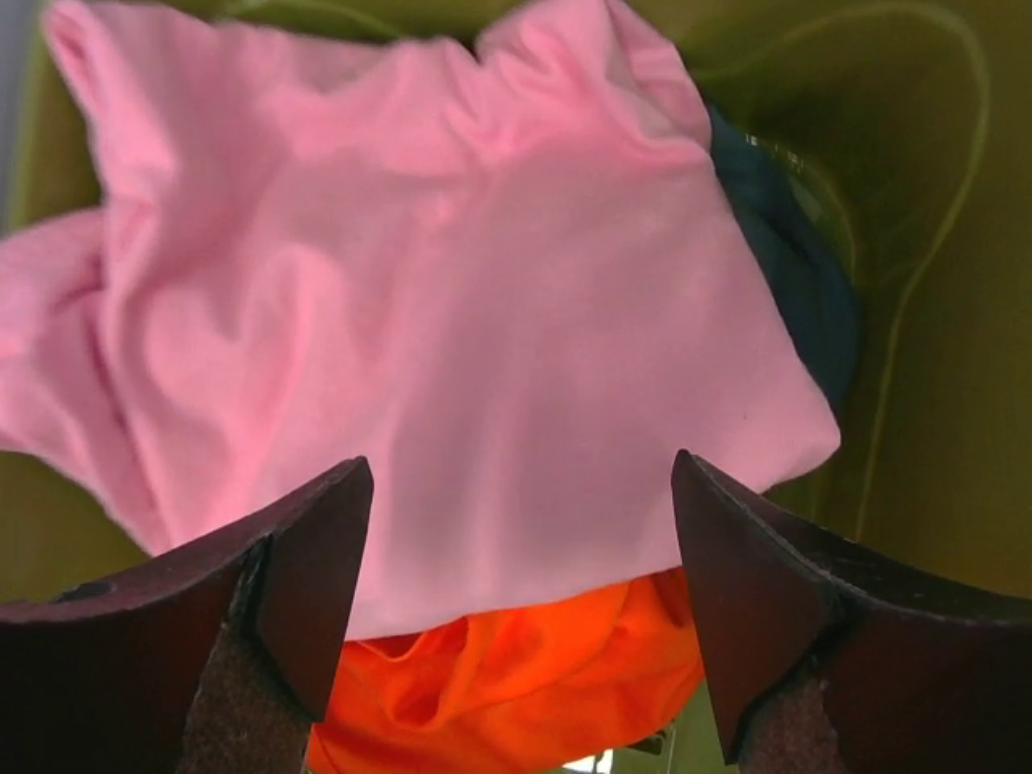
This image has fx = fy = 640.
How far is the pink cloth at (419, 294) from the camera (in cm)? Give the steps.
Physical size ≈ 18.6 cm
Edge pixels: (419, 42), (419, 629)
Size in the image = 629 − 42 = 587 px
Distance = focal length × physical size ÷ size in the image = 640 × 18.6 ÷ 587 = 20.3 cm
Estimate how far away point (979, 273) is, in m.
0.164
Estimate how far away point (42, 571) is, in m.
0.195
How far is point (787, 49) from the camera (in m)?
0.205
